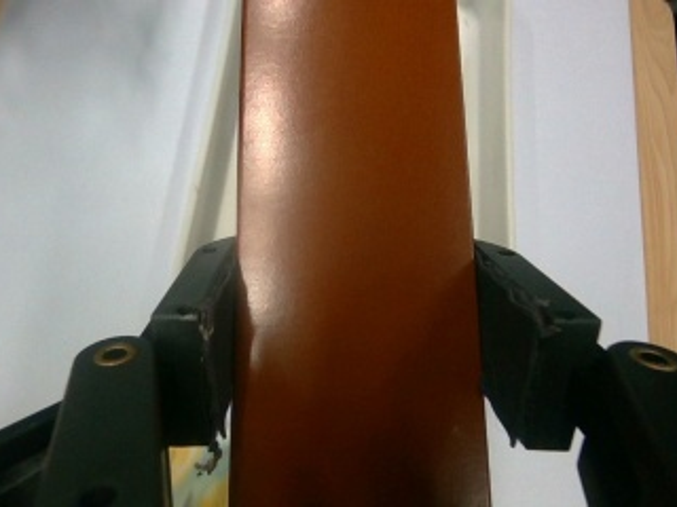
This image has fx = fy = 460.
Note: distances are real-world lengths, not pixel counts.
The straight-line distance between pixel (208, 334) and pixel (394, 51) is 63 mm.
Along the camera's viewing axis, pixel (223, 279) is 74 mm out.
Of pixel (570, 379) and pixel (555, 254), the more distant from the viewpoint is pixel (555, 254).
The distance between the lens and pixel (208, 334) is 65 mm.
